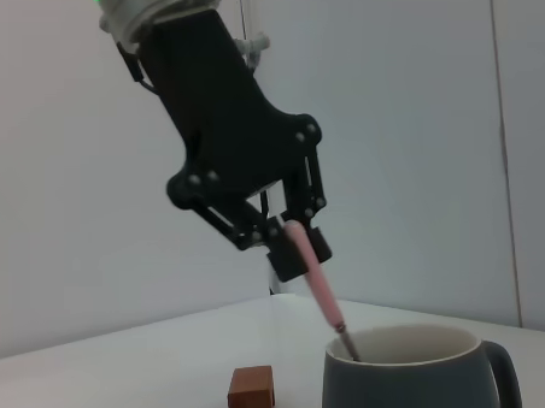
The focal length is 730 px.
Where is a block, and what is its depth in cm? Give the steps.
Position in the image: (251, 392)
Opposite edges: (228, 402), (274, 398)
Size in the image = √((274 - 228)² + (402 - 398)²) = 46 px
Actual size ≈ 3.2 cm
Distance from the camera = focal length × actual size / size in the image = 730 × 3.2 / 46 = 50.8 cm
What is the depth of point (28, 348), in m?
0.83
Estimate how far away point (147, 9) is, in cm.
34.3
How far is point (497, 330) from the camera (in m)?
0.71
